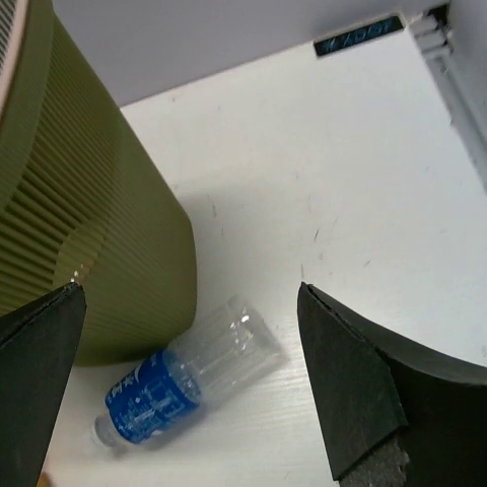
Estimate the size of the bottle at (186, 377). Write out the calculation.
Actual size ≈ 19.8 cm
Edges: (93, 439), (265, 325)
Size in the image = √((265 - 93)² + (439 - 325)²) = 206 px
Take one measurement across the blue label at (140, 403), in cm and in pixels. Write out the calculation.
Actual size ≈ 6.8 cm
Edges: (113, 422), (175, 381)
Size in the image = √((175 - 113)² + (422 - 381)²) = 74 px
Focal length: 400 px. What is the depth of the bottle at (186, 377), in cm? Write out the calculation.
Distance = focal length × actual size / size in the image = 400 × 19.8 / 206 = 38.4 cm
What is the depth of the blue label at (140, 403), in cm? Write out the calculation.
Distance = focal length × actual size / size in the image = 400 × 6.8 / 74 = 36.8 cm
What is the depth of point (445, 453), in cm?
6.1
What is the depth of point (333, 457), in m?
0.11
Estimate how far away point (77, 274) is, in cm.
25.5
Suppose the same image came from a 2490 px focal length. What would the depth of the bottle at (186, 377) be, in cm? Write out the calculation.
Distance = focal length × actual size / size in the image = 2490 × 19.8 / 206 = 239.3 cm
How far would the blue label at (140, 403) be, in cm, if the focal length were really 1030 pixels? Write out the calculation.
Distance = focal length × actual size / size in the image = 1030 × 6.8 / 74 = 94.6 cm
